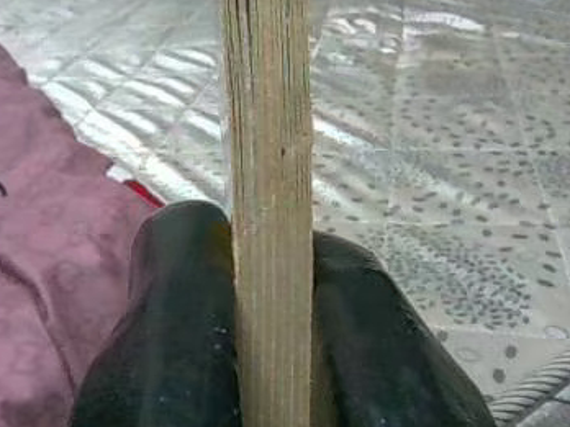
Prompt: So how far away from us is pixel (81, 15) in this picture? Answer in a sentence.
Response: The estimated depth of pixel (81, 15) from the camera is 0.988 m.

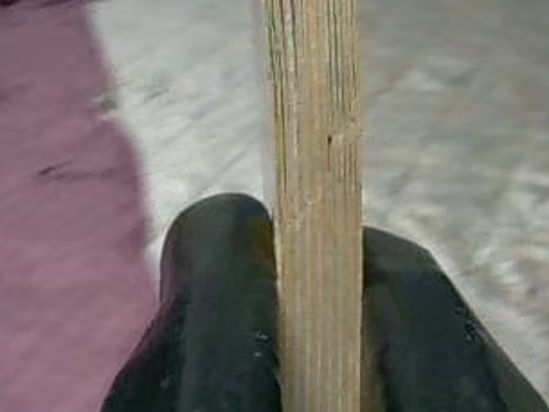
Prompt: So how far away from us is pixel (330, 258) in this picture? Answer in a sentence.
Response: The estimated depth of pixel (330, 258) from the camera is 0.071 m.

